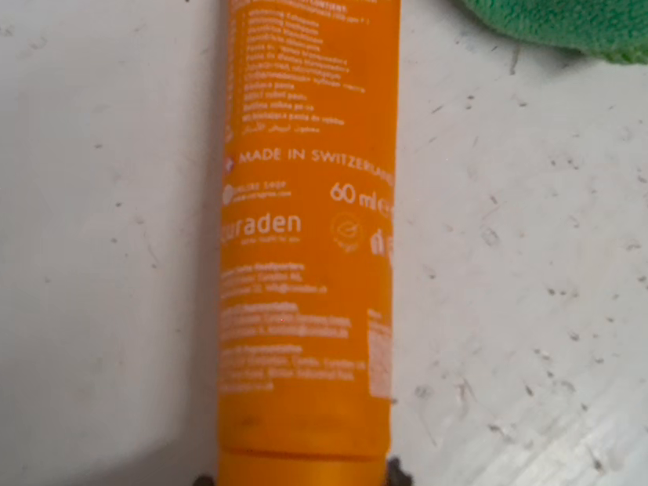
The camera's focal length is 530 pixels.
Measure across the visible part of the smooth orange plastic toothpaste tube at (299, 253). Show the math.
Real span ≈ 3.2 cm
Opposite edges: (220, 252), (390, 255)
Span in the image = √((390 - 220)² + (255 - 252)²) = 170 px
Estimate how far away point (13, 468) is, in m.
0.096
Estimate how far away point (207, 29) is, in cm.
12.3
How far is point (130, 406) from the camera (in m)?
0.100
